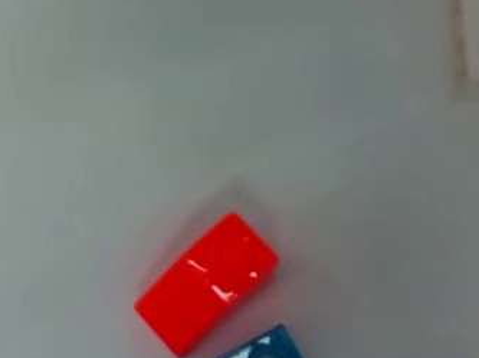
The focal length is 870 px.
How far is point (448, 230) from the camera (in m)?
0.203
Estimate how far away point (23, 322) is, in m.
0.206
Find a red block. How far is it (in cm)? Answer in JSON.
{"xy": [227, 263], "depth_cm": 19.1}
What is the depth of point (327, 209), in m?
0.206
